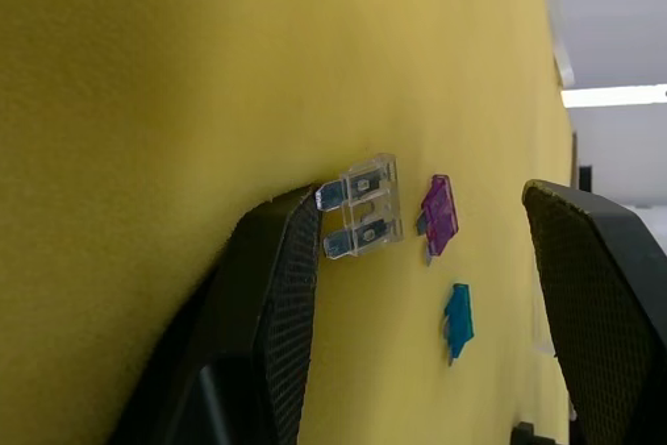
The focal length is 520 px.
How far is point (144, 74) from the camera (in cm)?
6.3
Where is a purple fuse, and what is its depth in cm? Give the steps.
Location: (437, 213)
Endpoints: (432, 175), (440, 254)
Apparent size = √((440 − 432)² + (254 − 175)²) = 79 px
Real size ≈ 2.3 cm
Distance = focal length × real size / apparent size = 520 × 2.3 / 79 = 15.1 cm
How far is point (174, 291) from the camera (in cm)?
6.6
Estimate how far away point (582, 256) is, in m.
0.072
